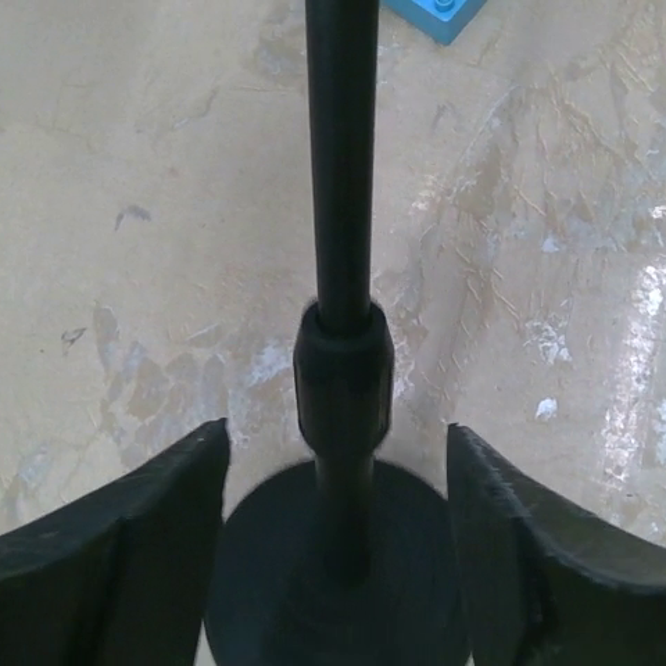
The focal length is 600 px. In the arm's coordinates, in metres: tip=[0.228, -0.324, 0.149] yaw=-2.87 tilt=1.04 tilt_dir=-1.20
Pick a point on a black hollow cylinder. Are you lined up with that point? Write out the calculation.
Black hollow cylinder: pixel (336, 211)
Where the gripper would land, going straight down: (336, 435)
Gap right in the image ≈ 0.010 m
Gap up in the image ≈ 0.039 m
Image right, in the arm's axes = (cos(yaw), sin(yaw)) = (cos(-2.87), sin(-2.87)) = (-0.963, -0.268)
Image up, in the arm's axes = (-sin(yaw), cos(yaw)) = (0.268, -0.963)
Move = gap right * image right + gap up * image up = 0.010 * (-0.963, -0.268) + 0.039 * (0.268, -0.963) = (0.001, -0.040) m
New position = tip + move = (0.228, -0.324) + (0.001, -0.040) = (0.229, -0.364) m
Distance to move = sqrt(0.001^2 + (-0.040)^2) = 0.040 m
Lined up (within 0.02 m)? 0.040 >= 0.02, so no
